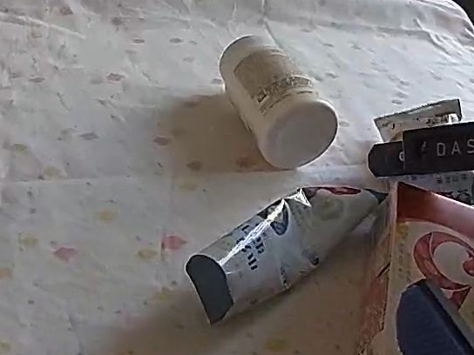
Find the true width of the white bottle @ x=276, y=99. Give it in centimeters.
I'd put it at 4.4 centimetres.
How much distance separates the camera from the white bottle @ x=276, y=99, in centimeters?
It's 28.0 centimetres away.
